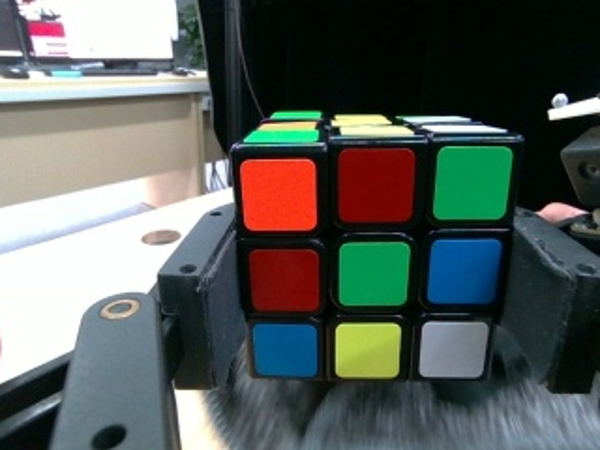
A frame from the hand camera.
1. If you measured straight from the point at [21, 64] to the point at [325, 267] with a ruler, what would you get? Answer in a sentence.
The distance of the point at [21, 64] from the point at [325, 267] is about 1.95 m.
2. How far off is the point at [366, 90] from whoever took this picture? Answer in a sentence.
The estimated depth of the point at [366, 90] from the camera is 1.32 m.
3. Kindly provide the distance between the point at [229, 222] and the point at [304, 274]. Answer in a sentence.
Measured point to point, the point at [229, 222] and the point at [304, 274] are 0.02 m apart.
4. Need to know the nearer one: the point at [21, 64] or the point at [304, 274]. Answer in a sentence.
Looking at the point at [21, 64] and the point at [304, 274], the camera sits closer to the point at [304, 274].
5. How far does the camera sit from the point at [325, 267]? Answer in a sentence.
The distance from the camera to the point at [325, 267] comes out to 0.09 m.
6. Tell me the distance from the viewpoint to the point at [229, 222]. Answer in a sentence.
Seen from the camera, the point at [229, 222] lies at a depth of 0.10 m.
7. From the point at [90, 96], how far is the point at [366, 90]? Answer in a sentence.
From the point at [90, 96] to the point at [366, 90] it is 1.01 m.
